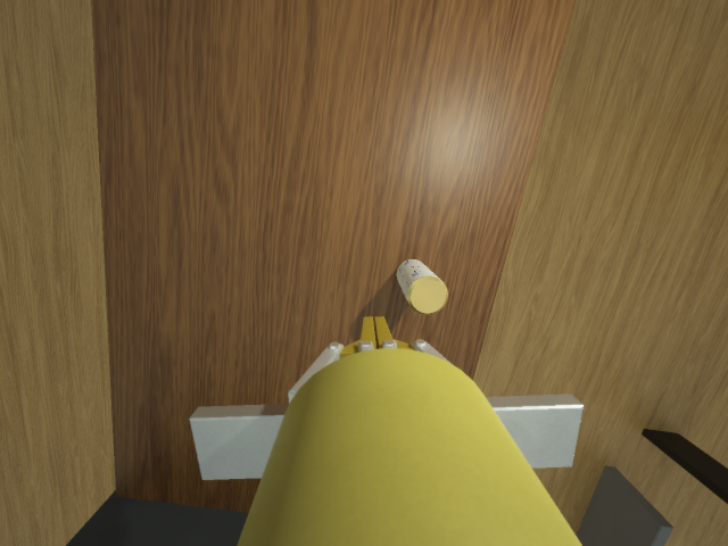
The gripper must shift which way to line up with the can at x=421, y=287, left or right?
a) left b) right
b)
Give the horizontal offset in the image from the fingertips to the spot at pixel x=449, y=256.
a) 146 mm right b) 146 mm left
a)
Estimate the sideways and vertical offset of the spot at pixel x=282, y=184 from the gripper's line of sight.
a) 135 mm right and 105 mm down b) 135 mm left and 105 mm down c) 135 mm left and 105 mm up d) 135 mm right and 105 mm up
c)
